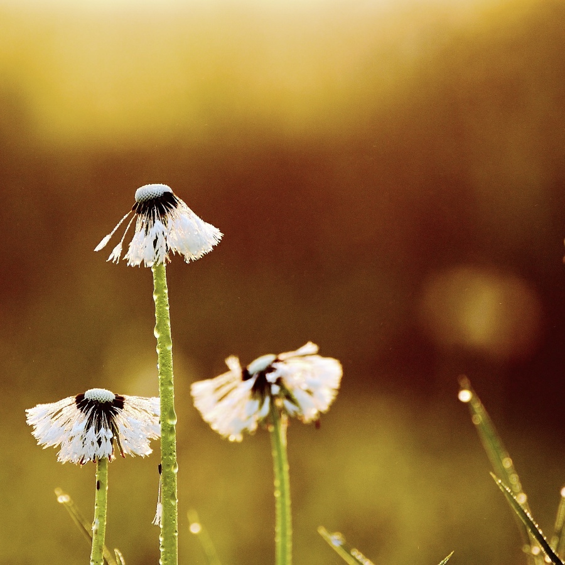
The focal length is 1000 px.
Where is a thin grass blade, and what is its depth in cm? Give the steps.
Position in the image: (498, 456)
Opposite edges: (462, 375), (541, 562)
Size in pixels = sqrt((541 - 462)^2 + (562 - 375)^2) = 203 px
True size ≈ 5.4 cm
Distance = focal length * true size / size in pixels = 1000 * 5.4 / 203 = 26.6 cm
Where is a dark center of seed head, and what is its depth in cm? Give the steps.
Position in the image: (156, 206)
Opposite edges: (133, 211), (177, 200)
Size in pixels = sqrt((177 - 133)^2 + (211 - 200)^2) = 45 px
True size ≈ 1.2 cm
Distance = focal length * true size / size in pixels = 1000 * 1.2 / 45 = 26.7 cm
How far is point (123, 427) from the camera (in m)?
0.254
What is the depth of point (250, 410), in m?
0.212
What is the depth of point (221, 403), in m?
0.215
